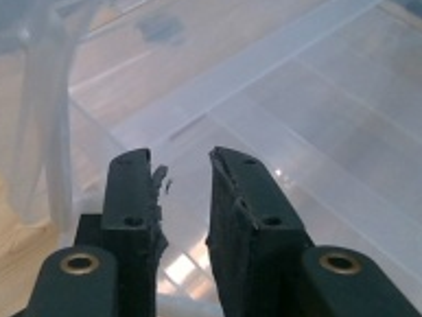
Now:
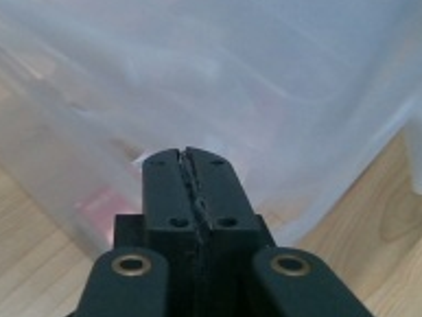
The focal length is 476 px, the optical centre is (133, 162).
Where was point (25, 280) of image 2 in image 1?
out of view
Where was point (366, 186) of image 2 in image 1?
out of view
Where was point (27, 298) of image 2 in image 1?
out of view
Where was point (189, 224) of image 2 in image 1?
on the gripper
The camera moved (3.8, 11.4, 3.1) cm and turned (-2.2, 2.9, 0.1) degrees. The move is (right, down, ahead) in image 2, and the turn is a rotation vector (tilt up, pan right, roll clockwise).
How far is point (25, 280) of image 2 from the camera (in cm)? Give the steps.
Same point in image 1: out of view, so can't triangulate
Estimated depth ≈ 22.9 cm
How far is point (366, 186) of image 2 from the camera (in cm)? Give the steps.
Same point in image 1: out of view, so can't triangulate
Estimated depth ≈ 28.4 cm
